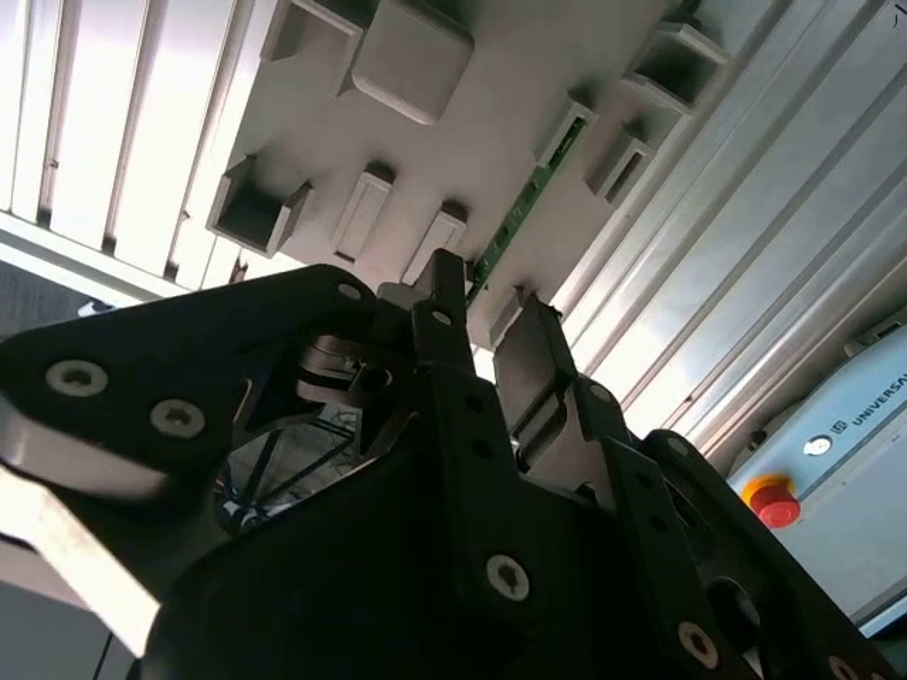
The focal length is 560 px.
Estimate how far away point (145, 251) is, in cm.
35.4
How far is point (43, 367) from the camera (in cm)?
6.9
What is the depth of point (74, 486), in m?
0.066
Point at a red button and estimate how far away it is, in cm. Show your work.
Location: (773, 502)
Opposite edges: (761, 488), (790, 524)
Apparent size = √((790 - 761)² + (524 - 488)²) = 46 px
Physical size ≈ 2.9 cm
Distance from the camera = focal length × physical size / apparent size = 560 × 2.9 / 46 = 35.3 cm
